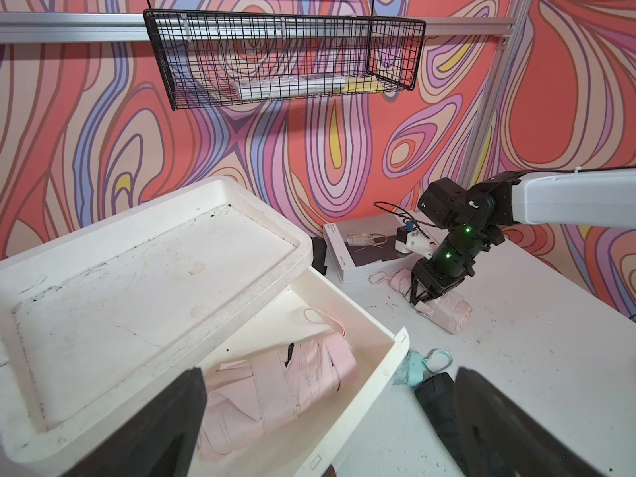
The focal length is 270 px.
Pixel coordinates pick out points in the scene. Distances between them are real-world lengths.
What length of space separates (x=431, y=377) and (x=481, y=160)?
26.05 inches

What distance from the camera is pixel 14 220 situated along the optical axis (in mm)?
470

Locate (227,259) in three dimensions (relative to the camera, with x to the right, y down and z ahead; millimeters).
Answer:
(-106, 23, 316)

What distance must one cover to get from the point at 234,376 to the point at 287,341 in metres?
0.069

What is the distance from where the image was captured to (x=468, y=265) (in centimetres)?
45.0

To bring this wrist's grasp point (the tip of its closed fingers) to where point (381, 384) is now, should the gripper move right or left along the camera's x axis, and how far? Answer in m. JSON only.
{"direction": "right", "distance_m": 0.051}

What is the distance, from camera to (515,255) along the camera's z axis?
2.182 ft

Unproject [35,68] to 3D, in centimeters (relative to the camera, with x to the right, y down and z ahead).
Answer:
(-40.1, -22.6, 38.9)

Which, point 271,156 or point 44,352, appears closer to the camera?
point 44,352

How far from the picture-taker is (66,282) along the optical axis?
293 millimetres

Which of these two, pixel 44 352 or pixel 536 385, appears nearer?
pixel 44 352

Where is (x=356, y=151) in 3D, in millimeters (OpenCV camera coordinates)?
(99, -210, 677)

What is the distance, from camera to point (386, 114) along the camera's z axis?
25.77 inches

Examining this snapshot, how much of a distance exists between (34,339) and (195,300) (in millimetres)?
132

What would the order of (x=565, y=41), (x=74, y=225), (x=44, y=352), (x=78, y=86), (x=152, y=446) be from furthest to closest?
(x=565, y=41), (x=74, y=225), (x=78, y=86), (x=44, y=352), (x=152, y=446)

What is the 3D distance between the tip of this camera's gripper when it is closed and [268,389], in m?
0.180

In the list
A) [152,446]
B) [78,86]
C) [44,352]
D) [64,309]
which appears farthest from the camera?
[78,86]

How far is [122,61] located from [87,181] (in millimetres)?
203

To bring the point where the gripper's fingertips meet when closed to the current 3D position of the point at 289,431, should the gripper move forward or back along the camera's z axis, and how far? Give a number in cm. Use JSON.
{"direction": "forward", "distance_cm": 14.5}

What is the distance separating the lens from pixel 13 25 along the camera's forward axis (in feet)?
1.109

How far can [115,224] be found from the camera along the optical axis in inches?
12.39

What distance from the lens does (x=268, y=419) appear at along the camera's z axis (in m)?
0.235

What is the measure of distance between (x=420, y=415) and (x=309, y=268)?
0.941 ft

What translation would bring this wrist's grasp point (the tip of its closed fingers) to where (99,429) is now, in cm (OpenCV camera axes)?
(-15.1, 7.2, 9.2)

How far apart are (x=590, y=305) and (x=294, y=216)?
26.86 inches

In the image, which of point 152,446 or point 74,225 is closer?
point 152,446

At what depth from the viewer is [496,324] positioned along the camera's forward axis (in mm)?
517
